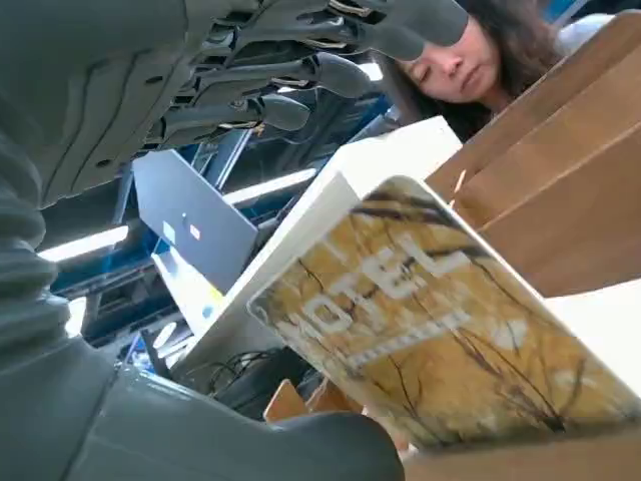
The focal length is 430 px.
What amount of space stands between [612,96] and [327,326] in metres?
0.141

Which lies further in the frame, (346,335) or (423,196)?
(346,335)

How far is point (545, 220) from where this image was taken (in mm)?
129

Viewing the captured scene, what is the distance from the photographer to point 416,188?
0.060m

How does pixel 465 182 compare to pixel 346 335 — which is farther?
pixel 465 182

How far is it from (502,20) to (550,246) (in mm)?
544

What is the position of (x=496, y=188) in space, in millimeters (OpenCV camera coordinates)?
(81, -24, 191)

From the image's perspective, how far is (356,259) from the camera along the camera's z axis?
7.3 centimetres

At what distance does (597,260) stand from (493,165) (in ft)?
0.253

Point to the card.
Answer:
[432, 321]

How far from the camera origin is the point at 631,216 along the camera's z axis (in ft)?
0.370

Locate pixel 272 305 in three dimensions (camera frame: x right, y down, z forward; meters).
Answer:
(-0.010, 0.014, 0.095)

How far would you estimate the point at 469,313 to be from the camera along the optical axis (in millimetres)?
68

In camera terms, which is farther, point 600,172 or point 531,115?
point 531,115

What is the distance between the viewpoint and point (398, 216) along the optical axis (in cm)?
6.4

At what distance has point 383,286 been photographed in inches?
2.92

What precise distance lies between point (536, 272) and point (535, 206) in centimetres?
2.2

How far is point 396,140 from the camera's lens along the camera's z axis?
48.8 cm
